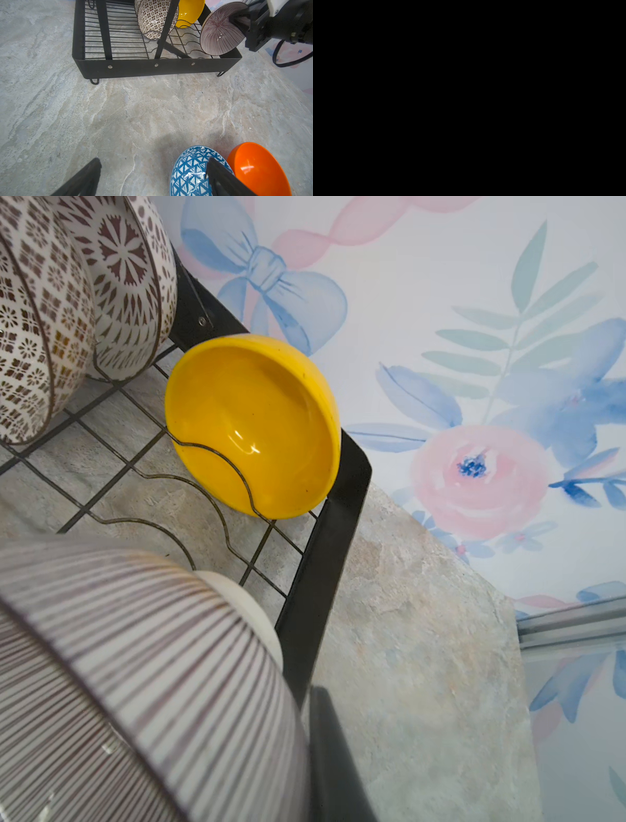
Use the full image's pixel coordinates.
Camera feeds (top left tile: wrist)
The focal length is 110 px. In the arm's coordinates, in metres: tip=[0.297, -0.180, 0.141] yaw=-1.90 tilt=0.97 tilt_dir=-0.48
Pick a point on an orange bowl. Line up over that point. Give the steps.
Orange bowl: pixel (254, 169)
Where the gripper would land: (138, 164)
Gap right in the picture ~ 0.239 m
Gap up in the picture ~ -0.012 m
Picture right, in the arm's axes = (cos(yaw), sin(yaw)) = (cos(-1.90), sin(-1.90)) = (-0.323, -0.946)
Picture up, in the arm's axes = (-sin(yaw), cos(yaw)) = (0.946, -0.323)
Move = gap right * picture right + gap up * picture up = 0.239 * (-0.323, -0.946) + (-0.012) * (0.946, -0.323) = (-0.089, -0.222) m
Target = tip + move = (0.297, -0.180) + (-0.089, -0.222) = (0.208, -0.402) m
Distance to move = sqrt((-0.089)**2 + (-0.222)**2) = 0.239 m
Lined up already (within 0.02 m)? 0.239 >= 0.02, so no
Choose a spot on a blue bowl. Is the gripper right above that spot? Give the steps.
Blue bowl: pixel (189, 169)
Where the gripper would land: (138, 164)
Gap right in the picture ~ 0.097 m
Gap up in the picture ~ -0.010 m
Picture right, in the arm's axes = (cos(yaw), sin(yaw)) = (cos(-1.90), sin(-1.90)) = (-0.323, -0.946)
Picture up, in the arm's axes = (-sin(yaw), cos(yaw)) = (0.946, -0.323)
Move = gap right * picture right + gap up * picture up = 0.097 * (-0.323, -0.946) + (-0.010) * (0.946, -0.323) = (-0.041, -0.089) m
Target = tip + move = (0.297, -0.180) + (-0.041, -0.089) = (0.256, -0.269) m
Distance to move = sqrt((-0.041)**2 + (-0.089)**2) = 0.098 m
Lined up (within 0.02 m)? 0.098 >= 0.02, so no
